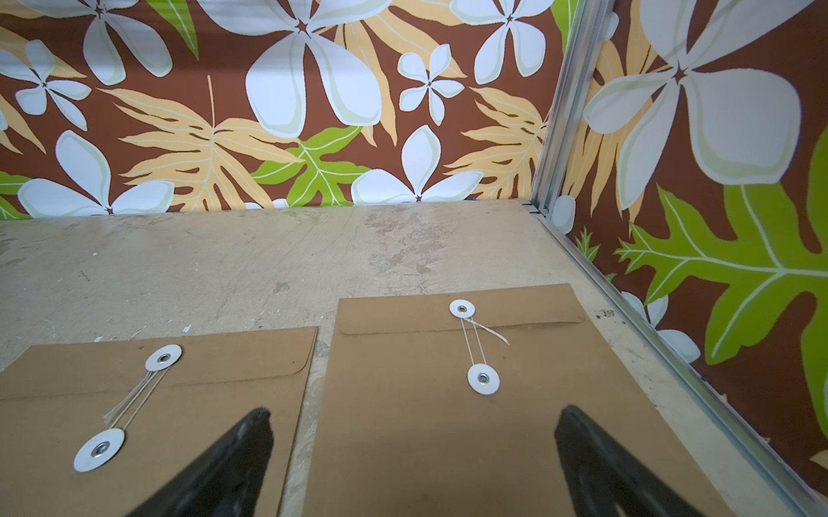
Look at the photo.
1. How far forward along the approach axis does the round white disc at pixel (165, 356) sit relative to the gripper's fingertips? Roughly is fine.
5 in.
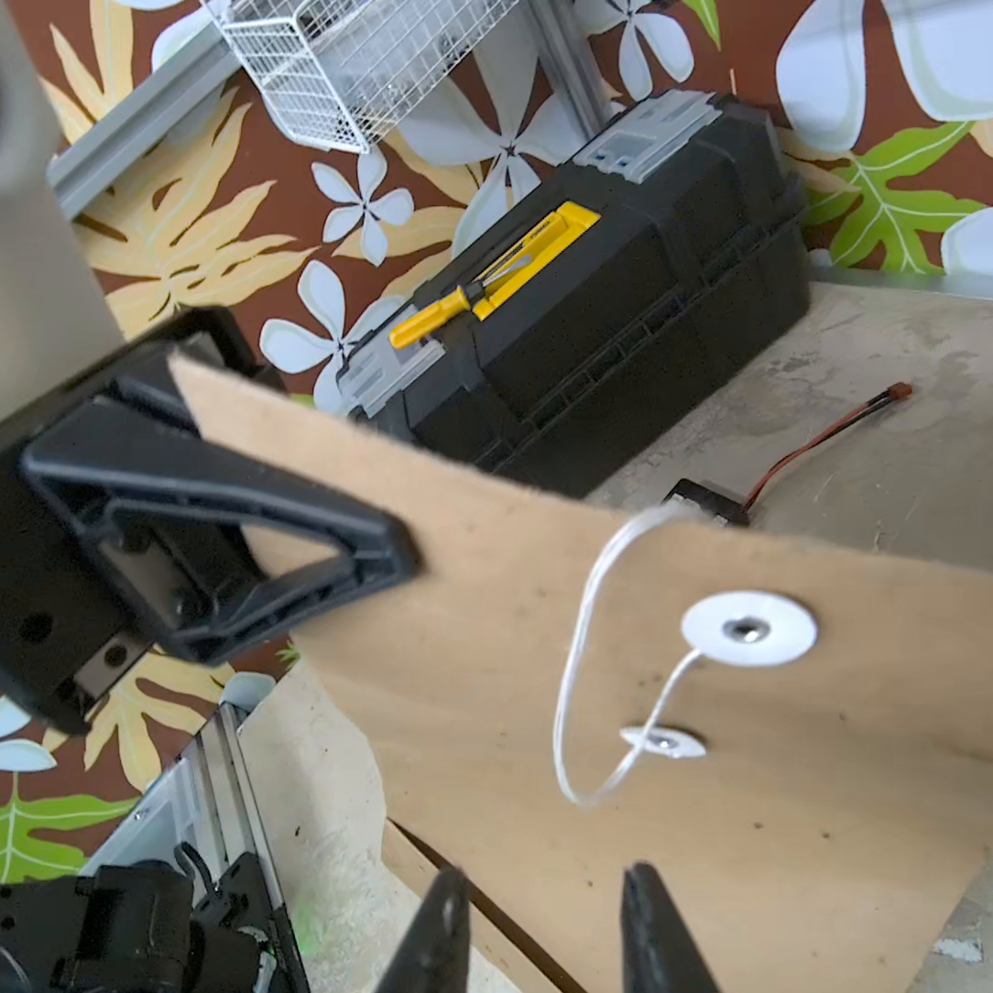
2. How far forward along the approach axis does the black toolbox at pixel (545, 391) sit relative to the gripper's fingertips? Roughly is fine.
17 in.
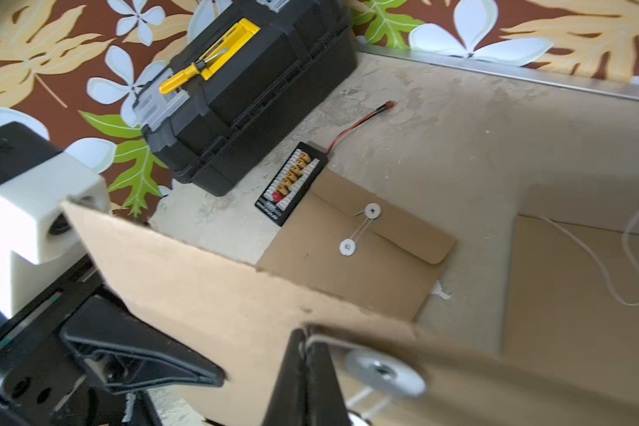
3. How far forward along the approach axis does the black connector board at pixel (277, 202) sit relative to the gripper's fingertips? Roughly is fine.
15 in.
